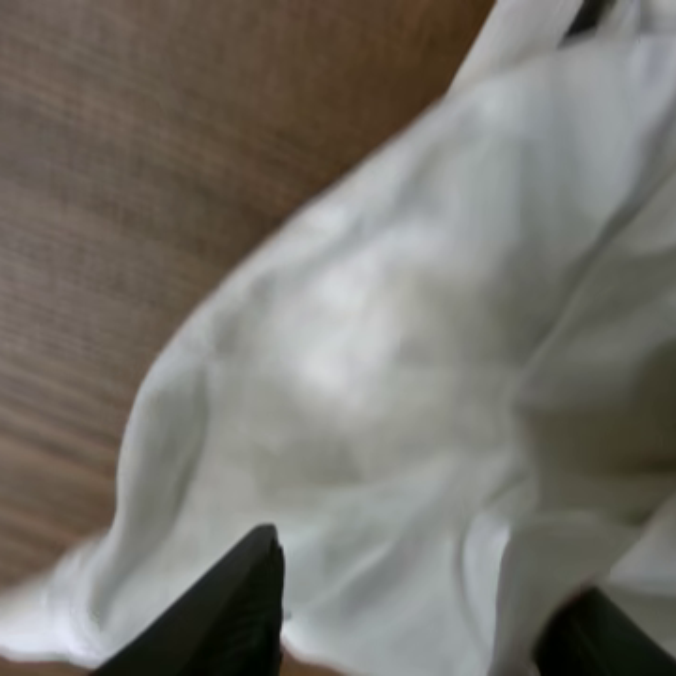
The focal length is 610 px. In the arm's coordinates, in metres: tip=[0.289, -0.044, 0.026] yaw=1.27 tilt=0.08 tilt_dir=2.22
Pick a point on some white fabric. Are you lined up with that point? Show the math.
White fabric: pixel (598, 355)
Spot straight below the gripper: (390, 448)
Error right in the picture ≈ 0.040 m
Error up in the picture ≈ 0.021 m
Picture right, in the arm's axes = (cos(yaw), sin(yaw)) = (cos(1.27), sin(1.27)) = (0.296, 0.955)
Picture up, in the arm's axes = (-sin(yaw), cos(yaw)) = (-0.955, 0.296)
Move = error right · picture right + error up · picture up = 0.040 · (0.296, 0.955) + 0.021 · (-0.955, 0.296) = (-0.008, 0.044) m
New position = tip + move = (0.289, -0.044) + (-0.008, 0.044) = (0.281, 0.000) m
Distance to move = √((-0.008)² + 0.044²) = 0.045 m
Lined up (within 0.02 m)? 0.045 ≥ 0.02, so no
